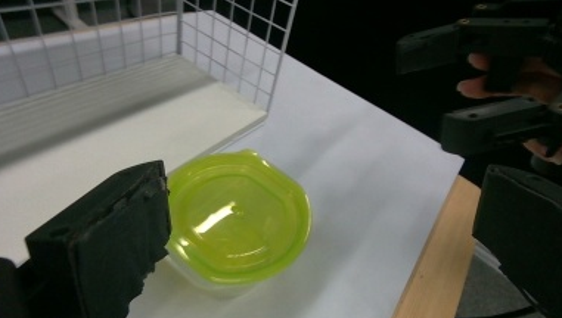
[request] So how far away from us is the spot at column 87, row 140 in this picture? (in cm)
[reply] 29.0
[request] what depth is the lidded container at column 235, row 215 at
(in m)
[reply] 0.229
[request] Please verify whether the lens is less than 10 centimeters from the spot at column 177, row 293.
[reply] no
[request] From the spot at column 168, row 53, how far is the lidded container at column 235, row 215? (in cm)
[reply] 28.6
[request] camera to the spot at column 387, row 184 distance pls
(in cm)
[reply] 36.8
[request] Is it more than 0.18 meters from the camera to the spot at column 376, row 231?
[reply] yes
